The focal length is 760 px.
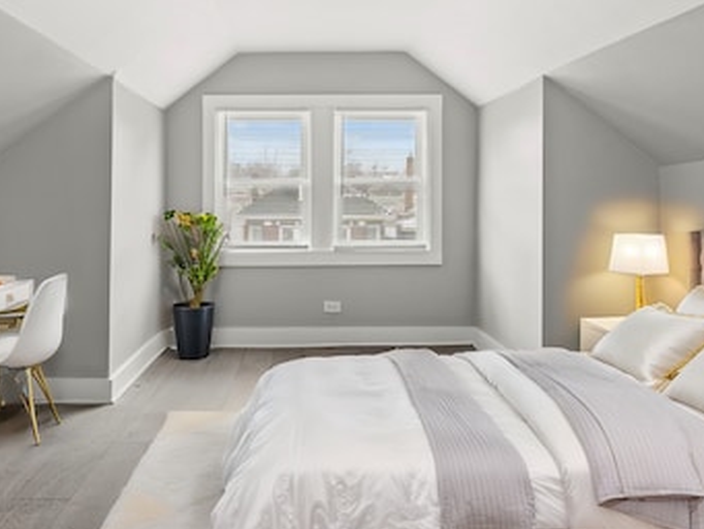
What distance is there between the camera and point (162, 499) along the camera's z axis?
3.32 meters

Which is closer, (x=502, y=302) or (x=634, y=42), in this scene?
(x=634, y=42)

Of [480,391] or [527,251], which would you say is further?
[527,251]

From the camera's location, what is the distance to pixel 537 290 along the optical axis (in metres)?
5.06

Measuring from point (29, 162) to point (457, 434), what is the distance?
347 cm

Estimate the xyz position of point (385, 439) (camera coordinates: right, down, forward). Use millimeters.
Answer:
(108, 585, 2593)

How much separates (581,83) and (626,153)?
64 cm

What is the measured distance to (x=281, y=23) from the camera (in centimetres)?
539

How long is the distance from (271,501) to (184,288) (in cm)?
430

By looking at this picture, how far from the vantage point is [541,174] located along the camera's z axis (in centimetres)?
494

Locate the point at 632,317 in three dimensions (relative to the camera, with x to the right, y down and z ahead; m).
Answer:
(1.37, 0.25, 3.77)

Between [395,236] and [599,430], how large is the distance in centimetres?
423

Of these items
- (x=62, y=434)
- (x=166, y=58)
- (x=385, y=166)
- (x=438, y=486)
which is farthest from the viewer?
(x=385, y=166)

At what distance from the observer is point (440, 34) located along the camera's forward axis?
5359 millimetres

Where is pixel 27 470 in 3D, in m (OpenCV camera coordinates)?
(-1.58, 1.00, 3.68)

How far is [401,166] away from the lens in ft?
21.7

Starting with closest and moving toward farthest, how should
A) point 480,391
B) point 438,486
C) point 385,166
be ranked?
point 438,486 → point 480,391 → point 385,166

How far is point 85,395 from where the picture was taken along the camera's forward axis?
15.8ft

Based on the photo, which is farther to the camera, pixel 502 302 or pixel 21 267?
pixel 502 302

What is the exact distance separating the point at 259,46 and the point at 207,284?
6.74 ft

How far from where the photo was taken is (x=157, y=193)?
6122mm

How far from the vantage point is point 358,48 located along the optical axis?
6258mm

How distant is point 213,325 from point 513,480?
441 centimetres
